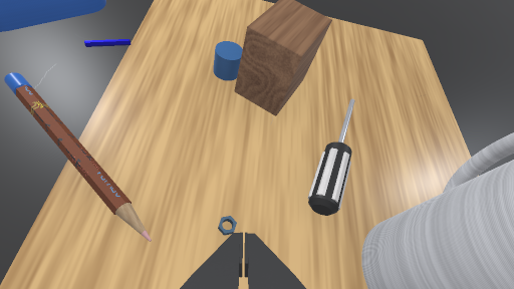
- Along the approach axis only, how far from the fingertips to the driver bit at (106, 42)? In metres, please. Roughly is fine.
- Approx. 0.10 m.
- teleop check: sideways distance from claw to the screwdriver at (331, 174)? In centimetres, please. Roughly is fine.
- Right 6 cm.
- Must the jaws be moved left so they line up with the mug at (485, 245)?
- Nope.
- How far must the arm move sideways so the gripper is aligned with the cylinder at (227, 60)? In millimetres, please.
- Left 13 mm.
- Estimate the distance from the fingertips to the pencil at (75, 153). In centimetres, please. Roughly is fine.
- Approx. 11 cm.
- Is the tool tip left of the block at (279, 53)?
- Yep.
